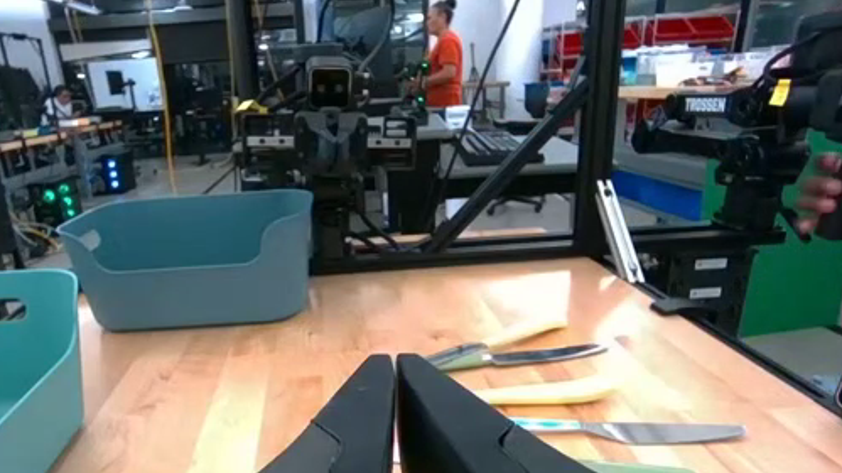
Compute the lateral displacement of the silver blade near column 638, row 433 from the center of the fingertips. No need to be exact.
right: 0.20 meters
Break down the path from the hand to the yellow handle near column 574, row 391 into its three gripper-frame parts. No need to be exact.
right: 0.18 meters, down: 0.17 meters, forward: 0.29 meters
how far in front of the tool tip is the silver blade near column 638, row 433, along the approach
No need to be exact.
roughly 0.24 meters
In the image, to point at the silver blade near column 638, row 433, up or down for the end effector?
down
